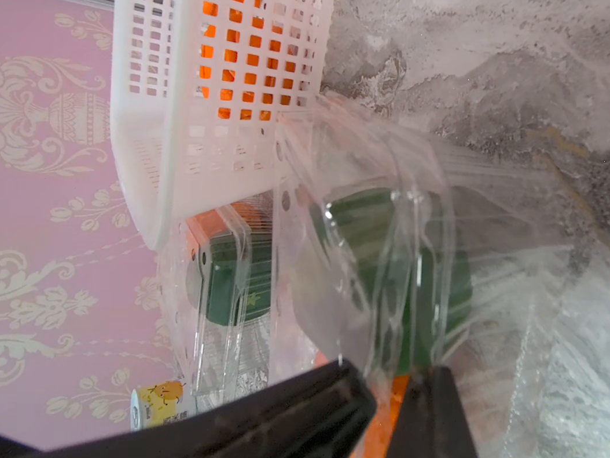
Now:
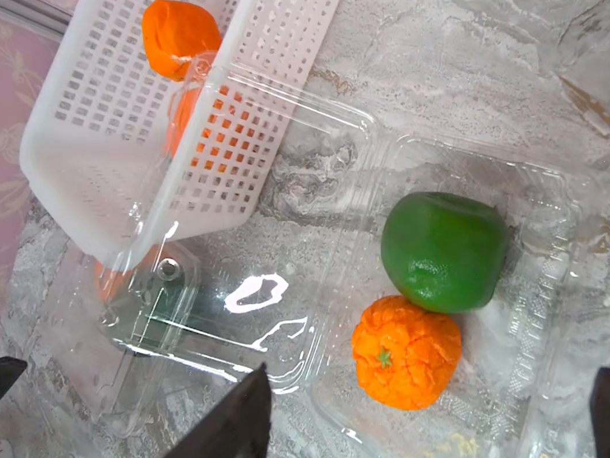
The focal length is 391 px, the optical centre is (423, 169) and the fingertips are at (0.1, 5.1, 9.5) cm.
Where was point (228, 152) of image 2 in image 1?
[266, 95]
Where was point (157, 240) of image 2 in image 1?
[181, 219]
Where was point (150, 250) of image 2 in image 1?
[187, 227]
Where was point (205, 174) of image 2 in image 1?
[243, 126]
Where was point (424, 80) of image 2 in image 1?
out of view
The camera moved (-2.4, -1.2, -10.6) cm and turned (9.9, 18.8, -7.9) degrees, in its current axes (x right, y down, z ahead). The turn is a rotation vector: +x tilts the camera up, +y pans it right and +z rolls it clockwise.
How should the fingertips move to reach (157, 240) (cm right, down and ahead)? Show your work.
In image 1: (181, 219)
Lens distortion: small
With the camera's turn undone = (181, 219) rotated by (-9.9, -18.8, 7.9) degrees = (-81, 262)
Disparity in x = -81 − 157 = -238 px
Pixels from centre = -81 − 423 = -504 px
Depth = (focal length × move right − pixels from centre × move ahead) ÷ disparity = (391 × (-2.4) − (-504) × (-10.6)) ÷ (-238) = (-938.4 − 5342.4) ÷ (-238) = -6280.8 ÷ (-238) = 26.4 cm
Right of the camera ≈ -18.0 cm
Down from the camera ≈ 4.5 cm
Offset = (right, down, depth) − fingertips = (-18.0, 4.5, 26.4) − (0.1, 5.1, 9.5) = (-18.1, -0.6, 16.9) cm
Between the fingers? no
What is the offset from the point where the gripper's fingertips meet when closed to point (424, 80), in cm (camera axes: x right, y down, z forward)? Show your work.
In image 1: out of view, so can't triangulate
Depth ≈ 31.5 cm
Right of the camera ≈ 0.1 cm
Down from the camera ≈ -6.7 cm
Offset = (right, down, depth) − fingertips = (0.1, -6.7, 31.5) − (0.1, 5.1, 9.5) = (0.0, -11.8, 22.0) cm
Between the fingers? no
